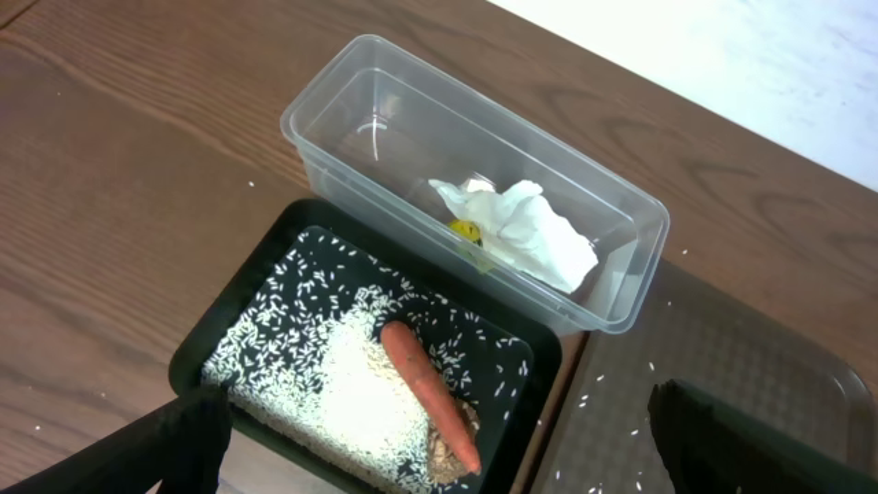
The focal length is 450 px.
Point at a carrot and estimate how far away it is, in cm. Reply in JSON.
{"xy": [406, 354], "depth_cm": 36.1}
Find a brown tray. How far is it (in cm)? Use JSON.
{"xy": [708, 342], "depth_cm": 45.0}
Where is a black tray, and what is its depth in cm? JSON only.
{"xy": [504, 434], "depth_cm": 38.3}
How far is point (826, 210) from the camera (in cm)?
54.8
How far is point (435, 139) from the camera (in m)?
0.464
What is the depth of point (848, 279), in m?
0.514
